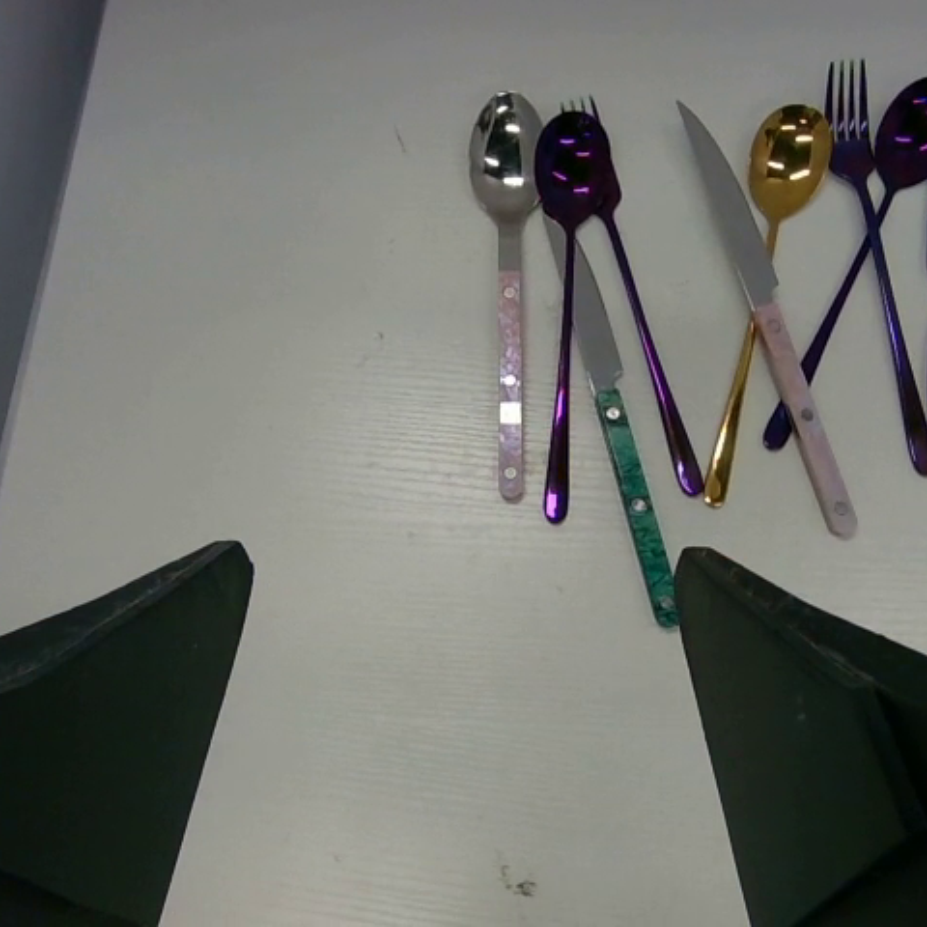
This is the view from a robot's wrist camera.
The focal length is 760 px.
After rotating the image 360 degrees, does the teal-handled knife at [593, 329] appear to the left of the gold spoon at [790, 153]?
Yes.

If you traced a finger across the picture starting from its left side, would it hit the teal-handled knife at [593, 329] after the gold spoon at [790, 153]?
No.

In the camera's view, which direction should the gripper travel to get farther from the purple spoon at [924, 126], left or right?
Left.

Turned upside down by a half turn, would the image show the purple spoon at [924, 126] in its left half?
Yes.

